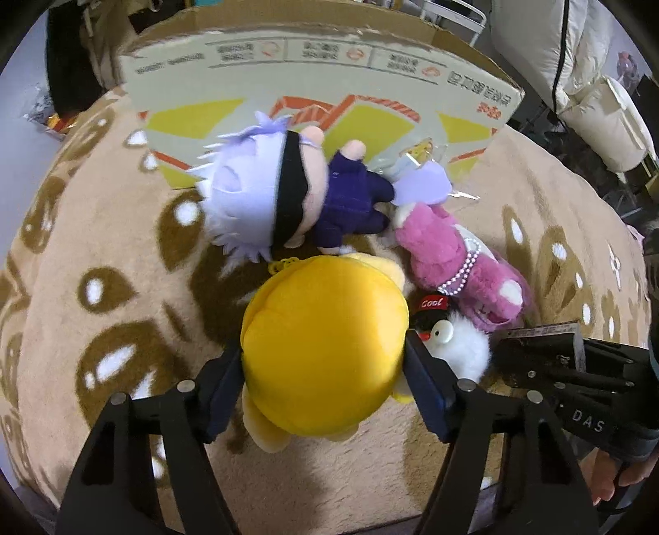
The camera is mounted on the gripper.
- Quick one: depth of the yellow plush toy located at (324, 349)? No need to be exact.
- ~0.09 m
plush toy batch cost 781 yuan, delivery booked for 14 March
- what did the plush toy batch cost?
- The plush toy batch cost 781 yuan.
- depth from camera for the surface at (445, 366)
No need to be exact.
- ~0.08 m
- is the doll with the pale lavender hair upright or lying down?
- lying down
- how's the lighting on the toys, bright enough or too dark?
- bright enough, toys clearly visible
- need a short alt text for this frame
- A black gripper reaches toward a pile of plush toys on a brown patterned blanket, next to a cardboard box.
